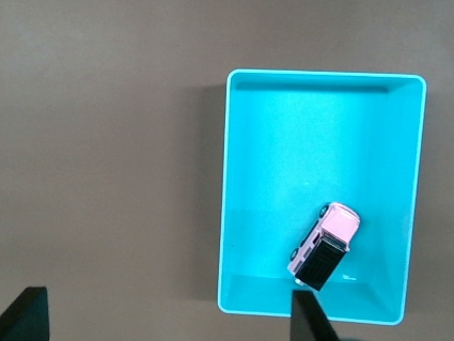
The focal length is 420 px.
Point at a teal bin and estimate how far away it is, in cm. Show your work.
Position in the image: (313, 138)
Edge pixels: (224, 191), (415, 200)
Span in pixels = √((415 − 224)² + (200 − 191)²) = 191 px
Actual span ≈ 25.2 cm
Distance from the camera = focal length × actual span ÷ span in pixels = 420 × 25.2 ÷ 191 = 55.4 cm
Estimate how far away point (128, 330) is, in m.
0.66
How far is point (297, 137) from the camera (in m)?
0.61
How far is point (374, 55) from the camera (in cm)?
58.6
